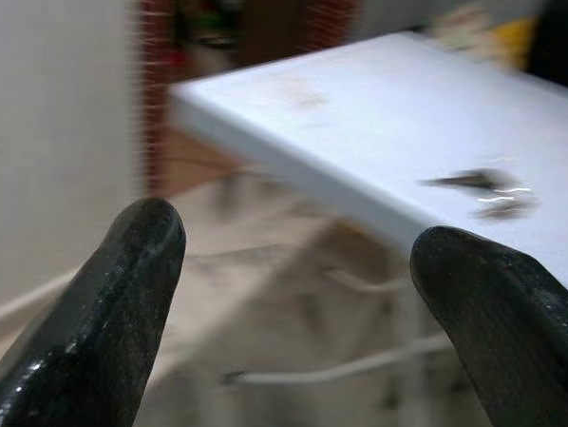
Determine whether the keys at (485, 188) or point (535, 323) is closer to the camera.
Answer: point (535, 323)
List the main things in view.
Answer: Two gripper fingers, a table, a small metallic object, a pale wall or panel, the floor
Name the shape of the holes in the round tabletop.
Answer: The tabletop isn't round; it has straight edges and a corner, and no holes are visible.
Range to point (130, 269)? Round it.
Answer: about 3 inches
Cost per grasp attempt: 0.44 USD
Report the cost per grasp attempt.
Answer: 0.44 USD
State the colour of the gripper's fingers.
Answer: Black
